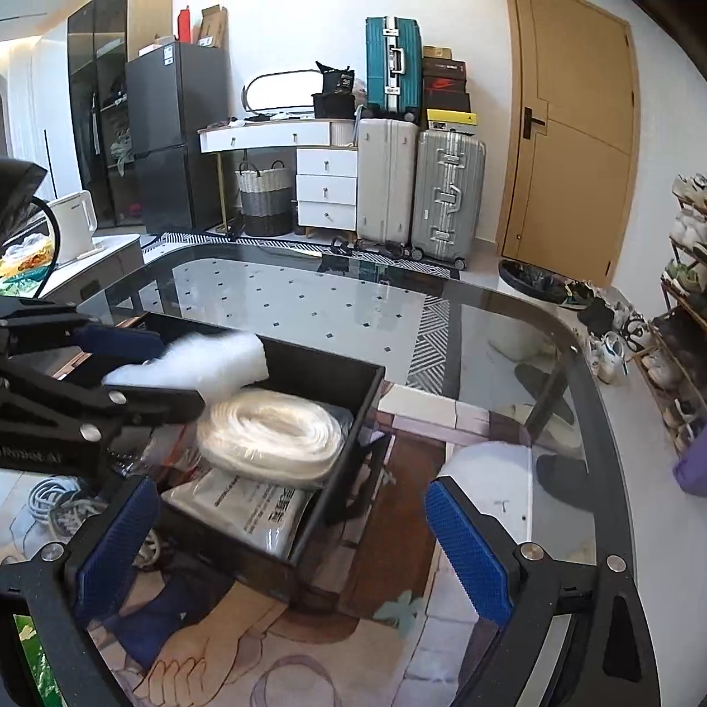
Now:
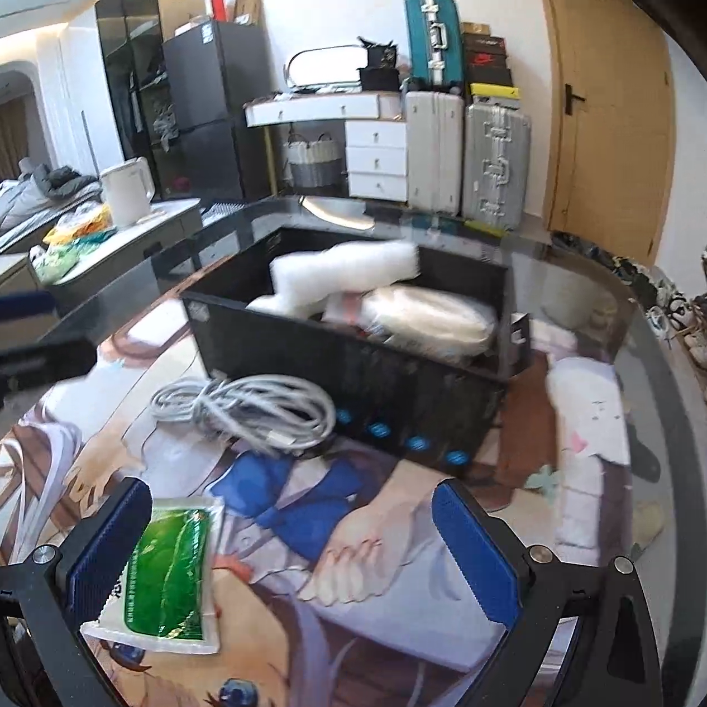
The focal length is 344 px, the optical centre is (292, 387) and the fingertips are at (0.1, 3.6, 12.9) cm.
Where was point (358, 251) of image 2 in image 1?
[196, 359]
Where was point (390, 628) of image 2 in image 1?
out of view
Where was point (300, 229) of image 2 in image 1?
[160, 319]
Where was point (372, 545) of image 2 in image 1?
[197, 662]
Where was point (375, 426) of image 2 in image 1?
[200, 555]
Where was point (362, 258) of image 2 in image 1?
[195, 371]
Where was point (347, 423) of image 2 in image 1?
[179, 546]
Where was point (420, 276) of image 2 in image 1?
[270, 379]
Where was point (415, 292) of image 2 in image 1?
[257, 404]
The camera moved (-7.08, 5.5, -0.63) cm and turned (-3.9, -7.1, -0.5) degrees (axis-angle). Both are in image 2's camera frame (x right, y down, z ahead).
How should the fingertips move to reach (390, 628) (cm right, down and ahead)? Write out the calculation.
Match in image 1: out of view, so can't triangulate
Estimated depth ~ 11.8 cm
Right of the camera ~ 4.3 cm
Down from the camera ~ 10.5 cm
Offset = (right, down, depth) - fingertips = (4.3, 10.5, 11.8) - (0.1, 3.6, 12.9) = (4.2, 6.9, -1.1) cm
Would the fingertips close on that exact spot? no
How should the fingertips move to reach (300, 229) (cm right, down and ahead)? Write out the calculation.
Match in image 1: (160, 319)
Lens distortion: too large to triangulate
Estimated depth ~ 24.6 cm
Right of the camera ~ 0.6 cm
Down from the camera ~ -12.2 cm
Offset = (right, down, depth) - fingertips = (0.6, -12.2, 24.6) - (0.1, 3.6, 12.9) = (0.5, -15.8, 11.7) cm
Would the fingertips close on that exact spot? no
